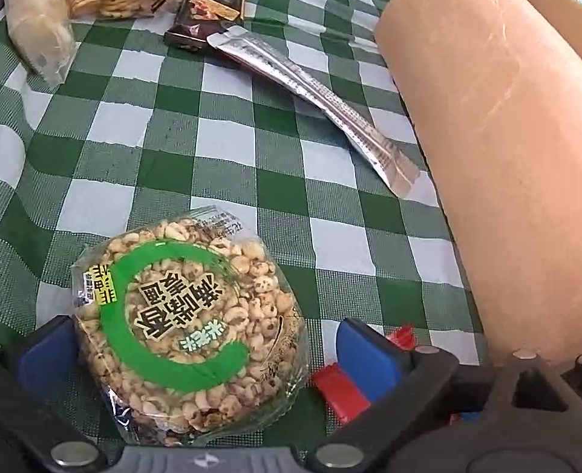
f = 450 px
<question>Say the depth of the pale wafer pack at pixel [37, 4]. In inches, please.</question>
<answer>Estimated at 7.9in.</answer>
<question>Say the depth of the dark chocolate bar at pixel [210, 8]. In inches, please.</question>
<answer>Estimated at 11.6in.</answer>
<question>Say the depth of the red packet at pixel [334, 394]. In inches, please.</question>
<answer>Estimated at 6.8in.</answer>
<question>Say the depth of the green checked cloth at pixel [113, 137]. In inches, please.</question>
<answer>Estimated at 8.5in.</answer>
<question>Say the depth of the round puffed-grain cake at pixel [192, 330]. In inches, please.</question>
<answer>Estimated at 5.2in.</answer>
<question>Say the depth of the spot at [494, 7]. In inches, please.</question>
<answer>Estimated at 9.1in.</answer>
